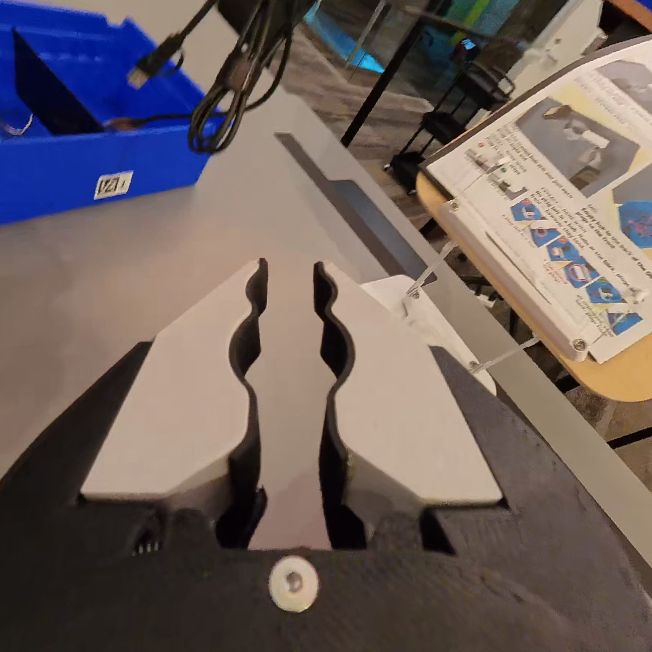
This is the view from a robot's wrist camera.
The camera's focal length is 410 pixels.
**Out of the point at (283, 332) and the point at (14, 268), which is closer in? Use a full sentence.**
Of the point at (283, 332) and the point at (14, 268), the camera is closer to the point at (14, 268).

**Looking at this photo, what's the depth of the point at (149, 31) in m? No need to be exact. Use a full sentence.**
Seen from the camera, the point at (149, 31) lies at a depth of 0.72 meters.

**How far is the point at (515, 316) from me, looking through this camera in m? No need to be exact. Use a full sentence.**
The point at (515, 316) sits 2.08 meters from the camera.

**If you stretched a string from the point at (14, 268) straight to the point at (149, 31), how long would it be in m? No need to be exact. Use a full sentence.**
From the point at (14, 268) to the point at (149, 31) it is 0.64 meters.

**What's the as-the-crow-flies distance from the point at (283, 332) to the point at (515, 316) in m? No need to be exact. Use a full sentence.**
The direct distance between the point at (283, 332) and the point at (515, 316) works out to 1.88 meters.

**Which one is more distant from the lens: the point at (553, 174) or the point at (124, 447)? Use a full sentence.**
Looking at the point at (553, 174) and the point at (124, 447), the one further back is the point at (553, 174).

